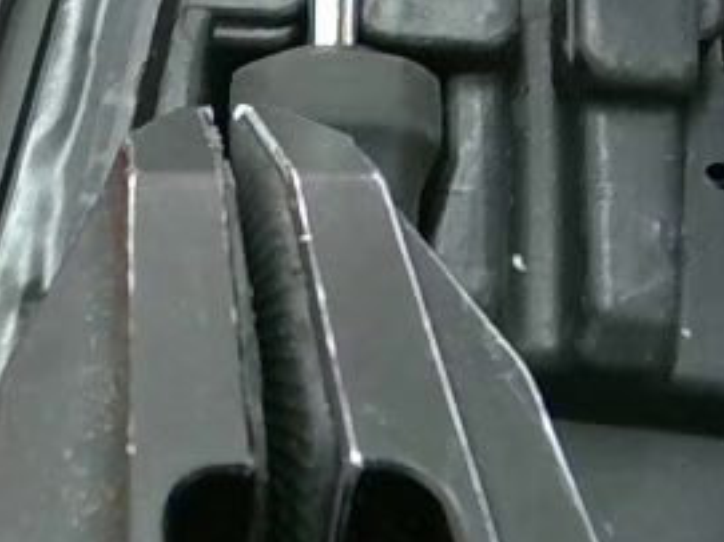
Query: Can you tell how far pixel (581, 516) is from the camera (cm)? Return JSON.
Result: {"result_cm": 6.2}
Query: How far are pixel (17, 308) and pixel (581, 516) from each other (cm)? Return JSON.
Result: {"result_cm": 5.7}
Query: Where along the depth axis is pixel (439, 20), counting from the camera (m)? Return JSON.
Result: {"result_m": 0.119}
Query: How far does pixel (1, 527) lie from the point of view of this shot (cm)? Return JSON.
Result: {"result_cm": 5.6}
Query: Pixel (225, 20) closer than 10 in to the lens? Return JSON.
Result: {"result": true}
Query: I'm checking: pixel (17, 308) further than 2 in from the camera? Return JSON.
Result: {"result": true}
